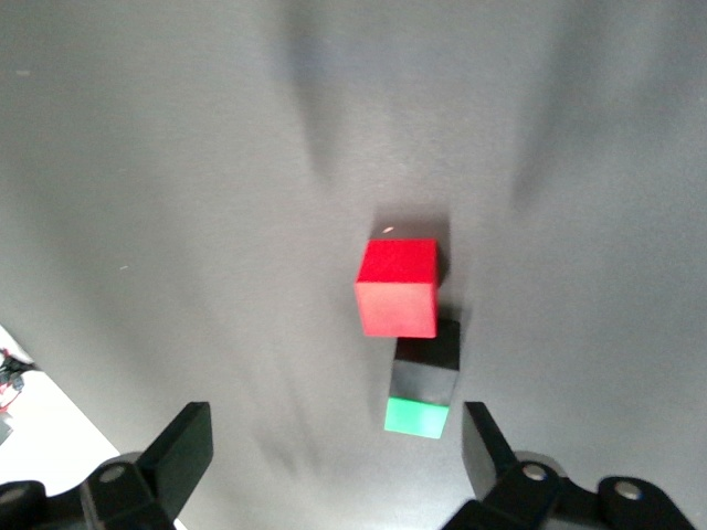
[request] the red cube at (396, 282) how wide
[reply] 0.036 m
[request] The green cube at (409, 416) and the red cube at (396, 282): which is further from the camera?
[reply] the green cube
